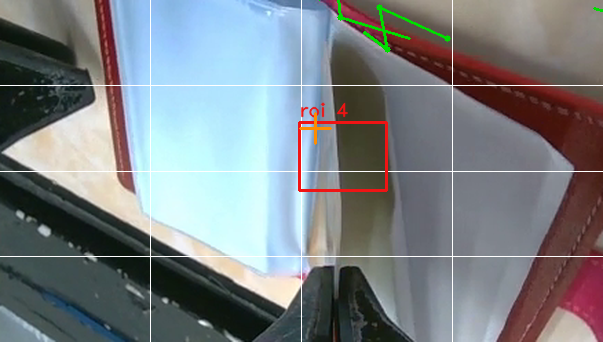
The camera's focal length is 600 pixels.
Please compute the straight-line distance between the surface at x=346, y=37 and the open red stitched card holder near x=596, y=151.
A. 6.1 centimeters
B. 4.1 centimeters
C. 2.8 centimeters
A
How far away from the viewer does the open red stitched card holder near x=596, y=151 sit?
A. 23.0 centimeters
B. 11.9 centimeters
B
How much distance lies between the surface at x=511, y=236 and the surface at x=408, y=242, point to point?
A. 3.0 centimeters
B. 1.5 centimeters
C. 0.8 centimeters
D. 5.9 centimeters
A
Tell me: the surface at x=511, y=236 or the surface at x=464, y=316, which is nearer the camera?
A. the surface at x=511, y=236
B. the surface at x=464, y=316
A
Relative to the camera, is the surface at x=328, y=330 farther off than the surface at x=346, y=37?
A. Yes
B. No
B
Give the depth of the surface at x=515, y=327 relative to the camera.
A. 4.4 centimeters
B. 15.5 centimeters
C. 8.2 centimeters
B
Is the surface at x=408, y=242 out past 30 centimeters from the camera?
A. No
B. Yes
A
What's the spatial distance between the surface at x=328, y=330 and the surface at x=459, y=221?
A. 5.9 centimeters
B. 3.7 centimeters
A
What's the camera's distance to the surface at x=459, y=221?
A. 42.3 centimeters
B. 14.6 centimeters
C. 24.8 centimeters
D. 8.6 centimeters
B
